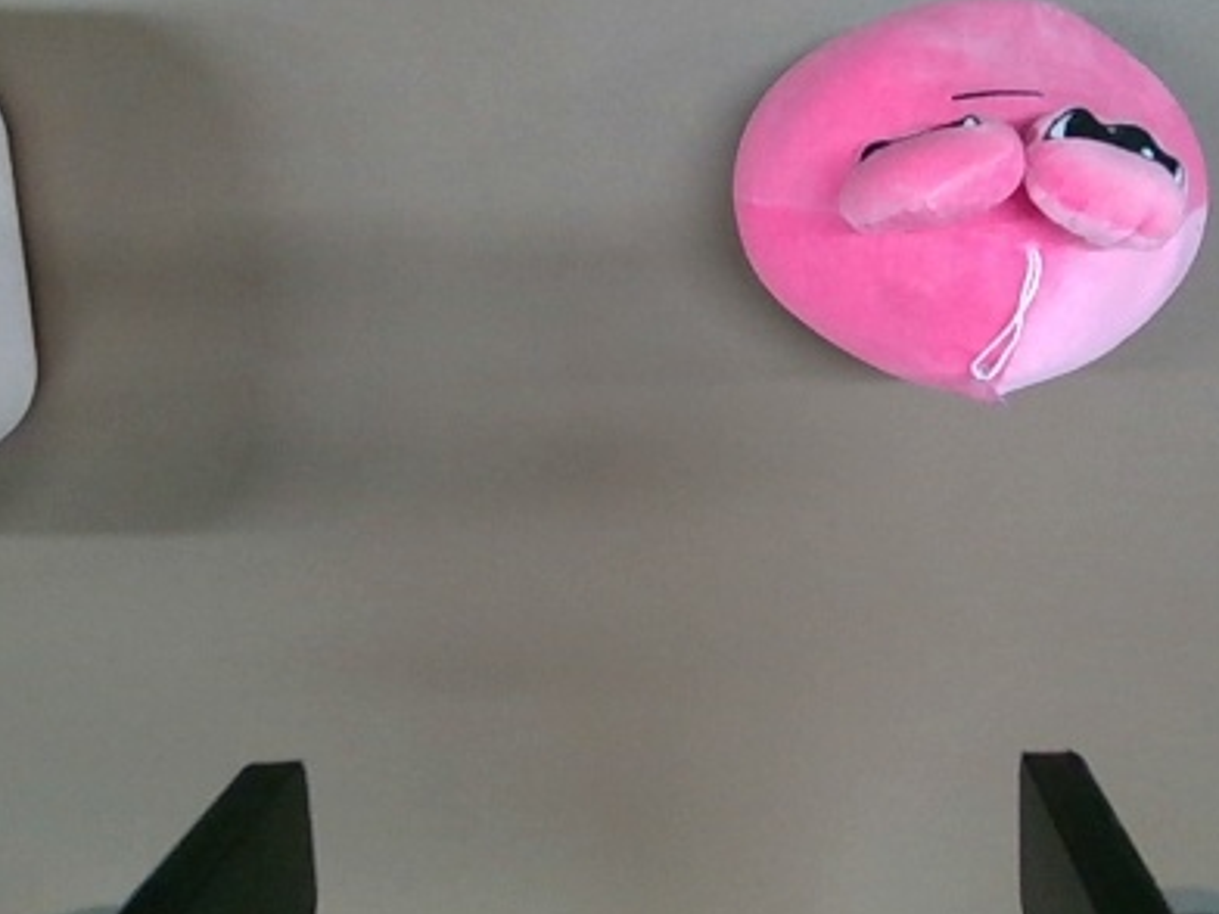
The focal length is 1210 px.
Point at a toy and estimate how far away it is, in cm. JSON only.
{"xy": [971, 188], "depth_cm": 38.0}
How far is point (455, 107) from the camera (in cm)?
55.5
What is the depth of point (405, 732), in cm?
61.9
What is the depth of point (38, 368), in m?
0.584
